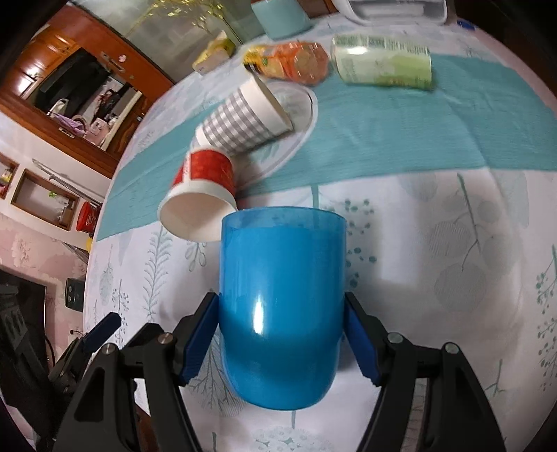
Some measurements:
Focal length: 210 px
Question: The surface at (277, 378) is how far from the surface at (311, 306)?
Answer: 40 mm

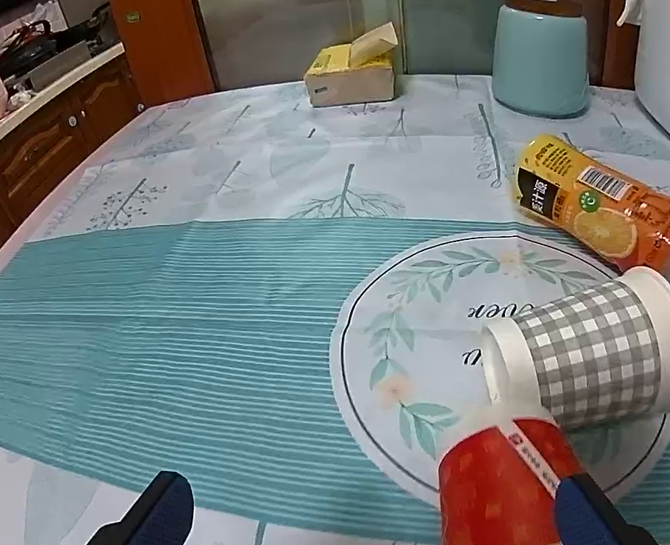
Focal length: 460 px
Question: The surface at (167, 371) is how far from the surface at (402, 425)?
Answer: 145 mm

